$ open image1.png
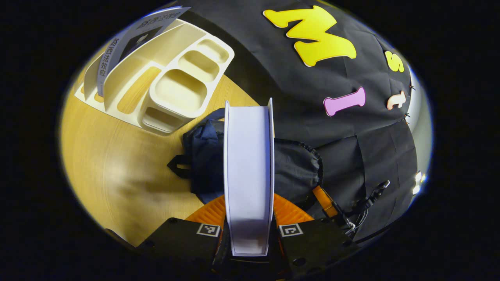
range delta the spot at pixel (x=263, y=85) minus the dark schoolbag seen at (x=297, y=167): 21.3 cm
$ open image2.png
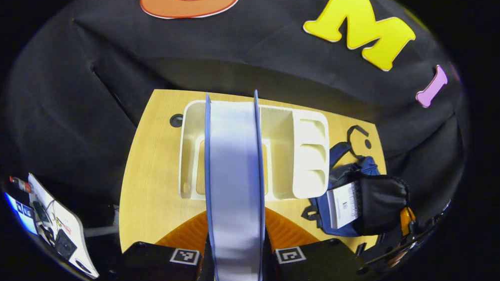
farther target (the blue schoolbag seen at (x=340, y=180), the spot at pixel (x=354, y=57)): the blue schoolbag seen at (x=340, y=180)
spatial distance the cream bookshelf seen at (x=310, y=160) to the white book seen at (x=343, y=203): 26.0 cm
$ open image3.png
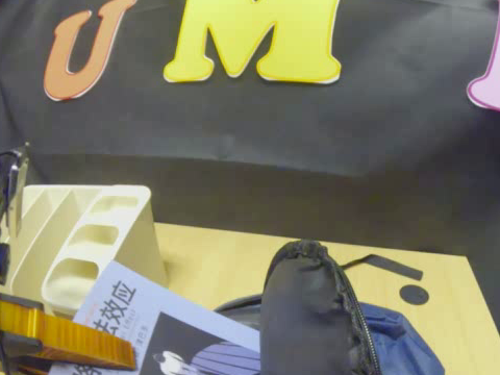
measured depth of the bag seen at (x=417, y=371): 32.5 cm
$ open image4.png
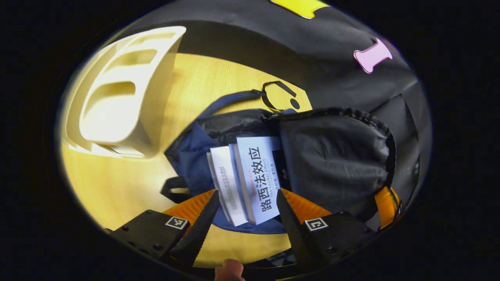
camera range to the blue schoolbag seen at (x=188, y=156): 18.4 cm
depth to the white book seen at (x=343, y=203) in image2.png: 42.0 cm
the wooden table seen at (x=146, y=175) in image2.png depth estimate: 38.1 cm
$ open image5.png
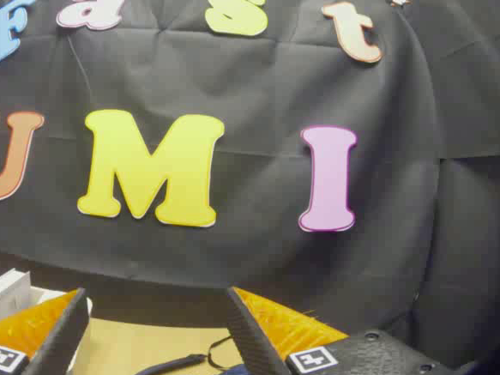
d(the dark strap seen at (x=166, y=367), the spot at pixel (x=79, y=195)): 54.1 cm
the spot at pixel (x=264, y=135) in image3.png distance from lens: 64.3 cm
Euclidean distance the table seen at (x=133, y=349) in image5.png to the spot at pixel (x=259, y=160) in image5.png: 63.0 cm
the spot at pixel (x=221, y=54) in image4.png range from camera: 31.3 cm
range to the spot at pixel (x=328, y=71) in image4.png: 34.6 cm
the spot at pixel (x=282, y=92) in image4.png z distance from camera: 43.5 cm
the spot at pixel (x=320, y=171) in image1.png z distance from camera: 28.8 cm
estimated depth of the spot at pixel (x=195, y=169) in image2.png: 41.9 cm
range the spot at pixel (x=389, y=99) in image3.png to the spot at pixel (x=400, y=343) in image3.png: 43.8 cm
